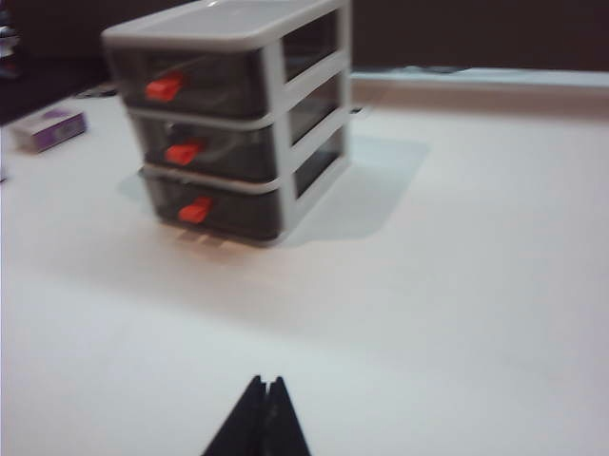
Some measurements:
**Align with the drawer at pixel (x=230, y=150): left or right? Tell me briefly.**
Left, that's it.

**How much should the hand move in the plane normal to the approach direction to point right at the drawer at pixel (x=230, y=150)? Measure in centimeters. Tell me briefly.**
You'd move 5.1 centimetres left and 3.2 centimetres down.

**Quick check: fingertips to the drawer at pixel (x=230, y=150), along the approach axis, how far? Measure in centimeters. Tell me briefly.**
Around 22.4 centimetres forward.

